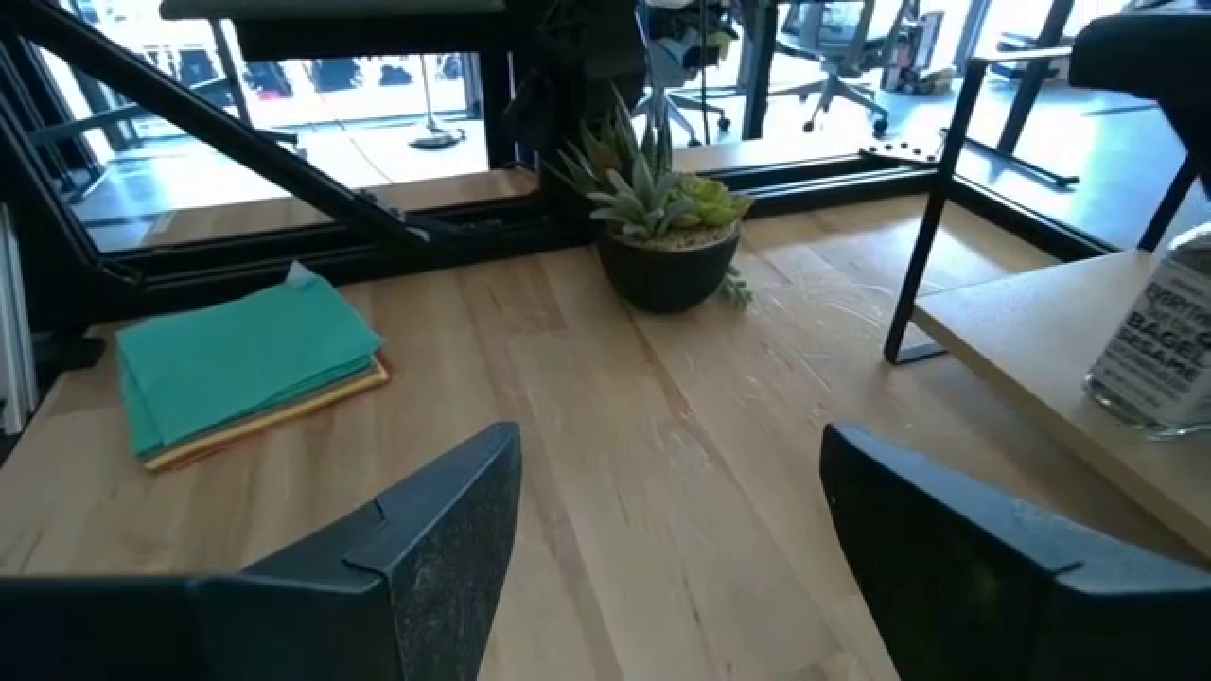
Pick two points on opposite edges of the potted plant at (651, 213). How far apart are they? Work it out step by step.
True size ≈ 16.3 cm
Edge pixels: (579, 141), (742, 304)
Size in pixels = sqrt((742 - 579)^2 + (304 - 141)^2) = 231 px
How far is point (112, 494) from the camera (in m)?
0.305
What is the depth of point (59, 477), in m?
0.313
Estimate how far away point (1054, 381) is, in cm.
30.6
